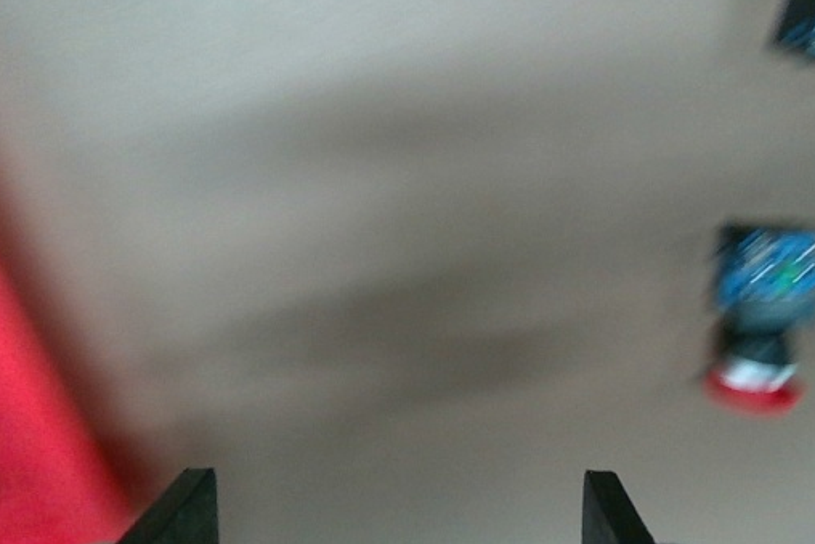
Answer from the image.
Query: State the lateral offset of the red tray at (48,498) with respect to the gripper tips. Reply in plain English.
Result: Measured sideways from the fingers, the position of the red tray at (48,498) is 158 millimeters to the left.
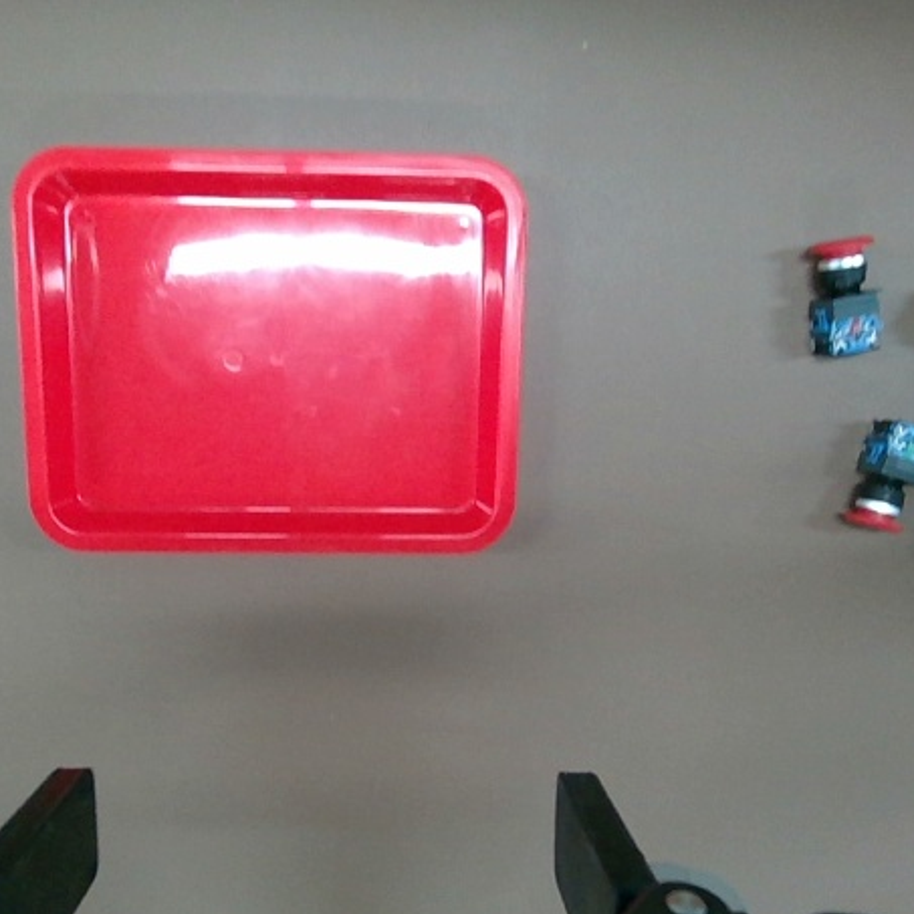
Query: State the lateral offset of the red tray at (271,337) with respect to the gripper tips. Reply in plain English.
Result: Measured sideways from the fingers, the position of the red tray at (271,337) is 64 millimeters to the left.
